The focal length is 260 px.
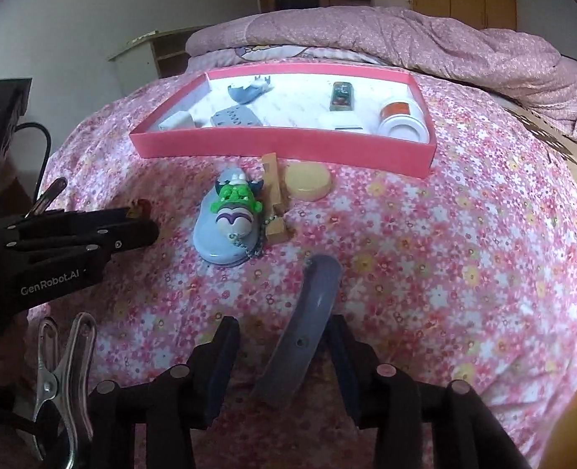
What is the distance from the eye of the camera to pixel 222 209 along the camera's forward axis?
137mm

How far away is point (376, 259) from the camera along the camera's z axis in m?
0.141

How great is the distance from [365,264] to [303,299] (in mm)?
44

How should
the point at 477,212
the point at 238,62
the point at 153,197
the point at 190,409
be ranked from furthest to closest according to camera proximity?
the point at 238,62
the point at 153,197
the point at 477,212
the point at 190,409

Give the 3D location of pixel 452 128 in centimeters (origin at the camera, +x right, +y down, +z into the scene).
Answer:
(17.5, -11.8, 21.8)

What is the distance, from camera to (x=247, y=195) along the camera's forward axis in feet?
0.470

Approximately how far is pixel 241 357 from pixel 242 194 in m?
0.087

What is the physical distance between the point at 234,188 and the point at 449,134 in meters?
0.221

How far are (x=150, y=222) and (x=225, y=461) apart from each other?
0.154 metres

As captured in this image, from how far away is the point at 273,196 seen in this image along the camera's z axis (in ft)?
0.539

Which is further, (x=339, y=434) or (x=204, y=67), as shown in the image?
(x=204, y=67)

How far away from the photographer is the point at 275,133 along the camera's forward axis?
18.2cm

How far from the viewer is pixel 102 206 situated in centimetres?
20.8

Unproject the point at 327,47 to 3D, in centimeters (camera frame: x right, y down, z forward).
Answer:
(12.4, -60.0, 65.7)

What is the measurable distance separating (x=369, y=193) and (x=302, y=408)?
0.458ft

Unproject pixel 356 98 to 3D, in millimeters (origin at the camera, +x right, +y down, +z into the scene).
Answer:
(79, -159, 262)

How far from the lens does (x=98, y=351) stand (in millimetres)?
118

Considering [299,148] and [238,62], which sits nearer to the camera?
[299,148]

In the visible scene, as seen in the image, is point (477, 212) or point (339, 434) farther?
point (477, 212)

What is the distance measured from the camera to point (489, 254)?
0.131m

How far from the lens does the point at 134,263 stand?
157 mm

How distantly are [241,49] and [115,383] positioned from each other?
3.228 feet

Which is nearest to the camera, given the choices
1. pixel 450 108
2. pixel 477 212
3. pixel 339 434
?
pixel 339 434
